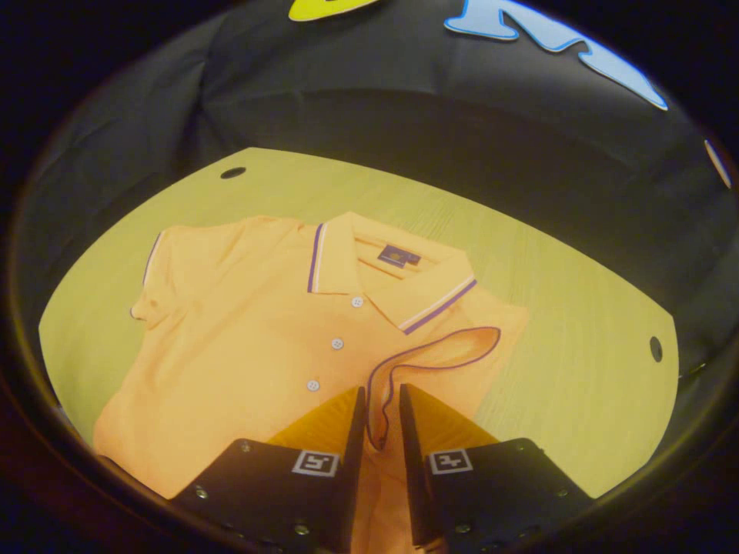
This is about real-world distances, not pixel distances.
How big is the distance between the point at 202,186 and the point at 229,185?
0.07 m

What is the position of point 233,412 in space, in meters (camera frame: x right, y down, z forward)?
(-0.098, 0.106, 0.130)

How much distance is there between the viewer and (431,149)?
14.33 inches

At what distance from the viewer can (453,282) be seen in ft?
0.78

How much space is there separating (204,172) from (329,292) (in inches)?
19.82

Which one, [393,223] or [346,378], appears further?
[393,223]

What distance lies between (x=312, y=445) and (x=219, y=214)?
35.2 centimetres

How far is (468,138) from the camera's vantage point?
31.6 centimetres

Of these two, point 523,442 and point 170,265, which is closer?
point 523,442

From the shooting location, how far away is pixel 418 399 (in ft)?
0.40

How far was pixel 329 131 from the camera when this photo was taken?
0.42 m

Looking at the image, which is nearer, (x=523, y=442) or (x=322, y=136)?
(x=523, y=442)

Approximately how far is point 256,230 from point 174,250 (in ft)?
0.40

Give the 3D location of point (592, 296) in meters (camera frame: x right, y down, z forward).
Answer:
(0.315, 0.029, 0.243)

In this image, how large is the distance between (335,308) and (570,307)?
27.7 cm

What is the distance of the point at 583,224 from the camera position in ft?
0.95

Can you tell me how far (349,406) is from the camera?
0.12 meters

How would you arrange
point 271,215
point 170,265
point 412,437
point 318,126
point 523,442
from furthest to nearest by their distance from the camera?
1. point 318,126
2. point 271,215
3. point 170,265
4. point 412,437
5. point 523,442

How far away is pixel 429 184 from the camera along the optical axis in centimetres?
40.9

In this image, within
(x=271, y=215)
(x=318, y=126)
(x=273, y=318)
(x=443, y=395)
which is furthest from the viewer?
(x=318, y=126)

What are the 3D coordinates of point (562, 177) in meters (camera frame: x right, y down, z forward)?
(0.297, -0.181, 0.267)

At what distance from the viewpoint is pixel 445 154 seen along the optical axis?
1.173 ft

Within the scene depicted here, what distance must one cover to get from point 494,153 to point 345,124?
286 millimetres
